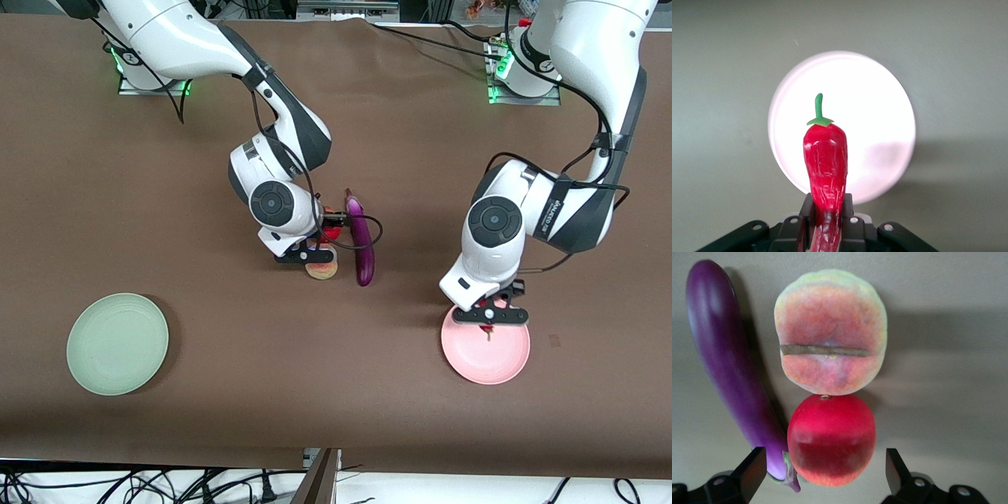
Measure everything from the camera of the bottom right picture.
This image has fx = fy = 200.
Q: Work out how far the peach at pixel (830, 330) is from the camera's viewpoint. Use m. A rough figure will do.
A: roughly 0.11 m
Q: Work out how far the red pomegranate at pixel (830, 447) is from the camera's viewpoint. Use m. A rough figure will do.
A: roughly 0.15 m
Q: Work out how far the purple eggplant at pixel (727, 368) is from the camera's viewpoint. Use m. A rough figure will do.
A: roughly 0.17 m
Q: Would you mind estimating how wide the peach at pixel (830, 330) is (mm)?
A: roughly 65 mm
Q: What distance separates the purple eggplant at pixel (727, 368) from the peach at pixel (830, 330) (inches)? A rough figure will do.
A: roughly 4 in
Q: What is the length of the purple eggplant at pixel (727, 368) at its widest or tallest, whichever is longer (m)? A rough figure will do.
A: roughly 0.21 m
